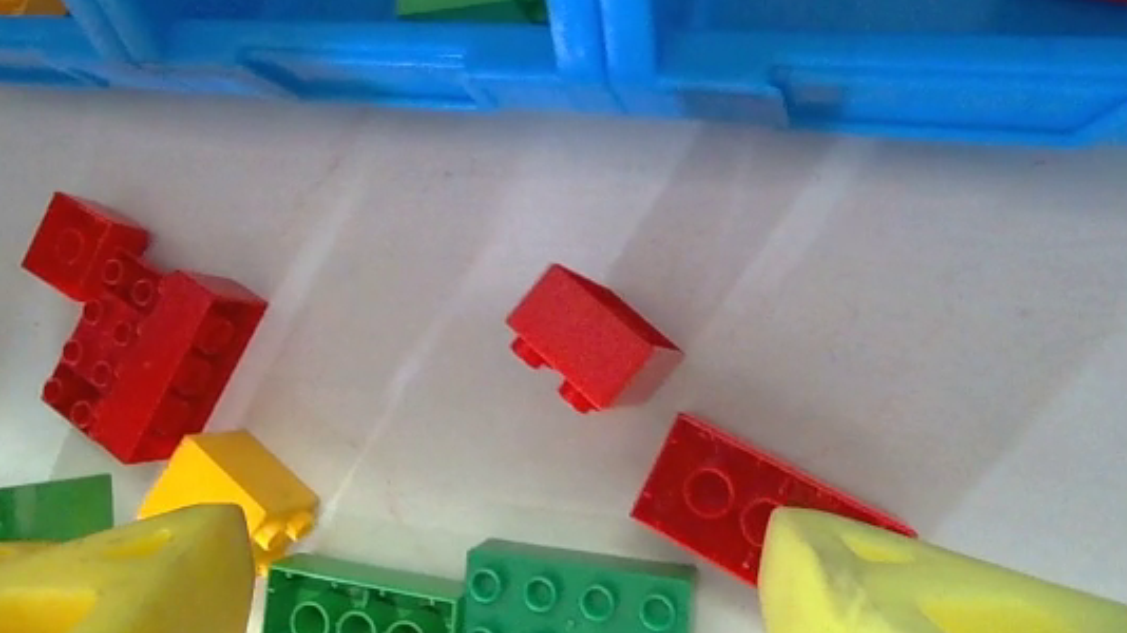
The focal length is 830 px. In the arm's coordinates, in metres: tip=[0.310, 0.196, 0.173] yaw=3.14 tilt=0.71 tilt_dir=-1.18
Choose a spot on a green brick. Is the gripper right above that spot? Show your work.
Green brick: at (600, 621)
Going straight down, the gripper lands at: (666, 464)
Offset right in the picture ≈ -0.018 m
Offset up in the picture ≈ -0.041 m
Picture right, in the arm's axes = (cos(yaw), sin(yaw)) = (cos(3.14), sin(3.14)) = (-1.000, 0.002)
Picture up, in the arm's axes = (-sin(yaw), cos(yaw)) = (-0.002, -1.000)
Move = offset right * picture right + offset up * picture up = -0.018 * (-1.000, 0.002) + (-0.041) * (-0.002, -1.000) = (0.018, 0.041) m
Target = tip + move = (0.310, 0.196) + (0.018, 0.041) = (0.328, 0.237) m
Distance to move = sqrt(0.018^2 + 0.041^2) = 0.045 m
Lined up (within 0.02 m)? 0.045 >= 0.02, so no
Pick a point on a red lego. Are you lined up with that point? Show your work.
Red lego: at (714, 488)
Going straight down, the gripper lands at: (666, 464)
Offset right in the picture ≈ 0.012 m
Offset up in the picture ≈ -0.006 m
Picture right, in the arm's axes = (cos(yaw), sin(yaw)) = (cos(3.14), sin(3.14)) = (-1.000, 0.002)
Picture up, in the arm's axes = (-sin(yaw), cos(yaw)) = (-0.002, -1.000)
Move = offset right * picture right + offset up * picture up = 0.012 * (-1.000, 0.002) + (-0.006) * (-0.002, -1.000) = (-0.012, 0.006) m
Target = tip + move = (0.310, 0.196) + (-0.012, 0.006) = (0.298, 0.202) m
Distance to move = sqrt((-0.012)^2 + 0.006^2) = 0.013 m
Lined up (within 0.02 m)? 0.013 < 0.02, so yes
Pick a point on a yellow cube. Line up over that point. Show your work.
Yellow cube: at (231, 467)
Going straight down, the gripper lands at: (666, 464)
Offset right in the picture ≈ -0.135 m
Offset up in the picture ≈ -0.004 m
Picture right, in the arm's axes = (cos(yaw), sin(yaw)) = (cos(3.14), sin(3.14)) = (-1.000, 0.002)
Picture up, in the arm's axes = (-sin(yaw), cos(yaw)) = (-0.002, -1.000)
Move = offset right * picture right + offset up * picture up = -0.135 * (-1.000, 0.002) + (-0.004) * (-0.002, -1.000) = (0.135, 0.004) m
Target = tip + move = (0.310, 0.196) + (0.135, 0.004) = (0.445, 0.200) m
Distance to move = sqrt(0.135^2 + 0.004^2) = 0.135 m
Lined up already (within 0.02 m)? 0.135 >= 0.02, so no
